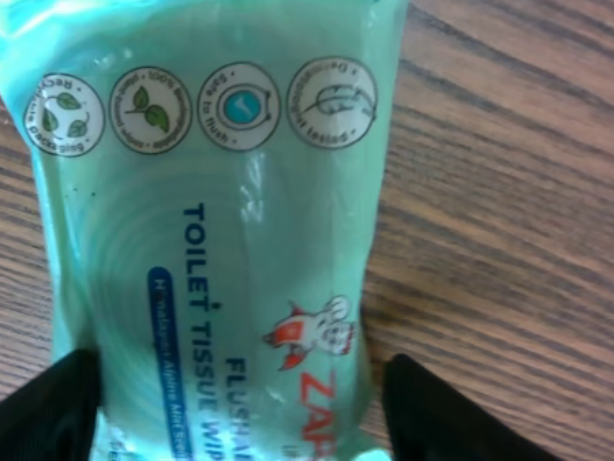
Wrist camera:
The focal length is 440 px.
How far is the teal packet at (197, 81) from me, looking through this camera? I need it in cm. ~7.6 centimeters
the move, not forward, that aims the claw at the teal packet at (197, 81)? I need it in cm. left 0.8 centimeters, then up 6.0 centimeters
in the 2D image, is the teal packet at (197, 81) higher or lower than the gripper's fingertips higher
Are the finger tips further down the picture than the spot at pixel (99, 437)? no
